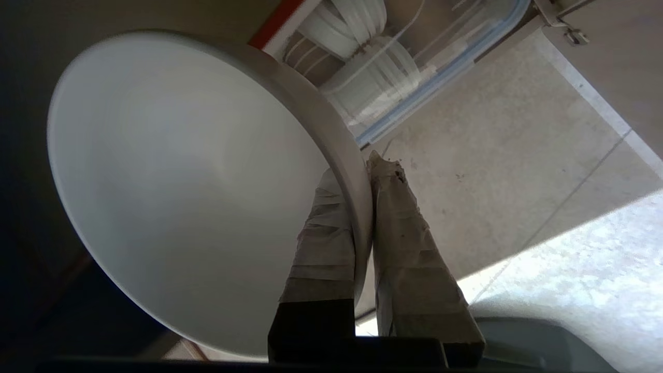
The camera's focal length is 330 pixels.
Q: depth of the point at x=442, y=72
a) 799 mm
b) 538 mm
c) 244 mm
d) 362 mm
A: d) 362 mm
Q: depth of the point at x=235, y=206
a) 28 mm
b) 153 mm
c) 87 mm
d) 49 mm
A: b) 153 mm
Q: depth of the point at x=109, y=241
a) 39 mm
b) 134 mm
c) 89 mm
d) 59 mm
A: b) 134 mm
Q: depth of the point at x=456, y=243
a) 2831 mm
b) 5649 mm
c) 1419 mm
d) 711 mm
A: d) 711 mm
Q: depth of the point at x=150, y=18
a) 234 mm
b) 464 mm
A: a) 234 mm
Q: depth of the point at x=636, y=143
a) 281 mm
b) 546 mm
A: b) 546 mm
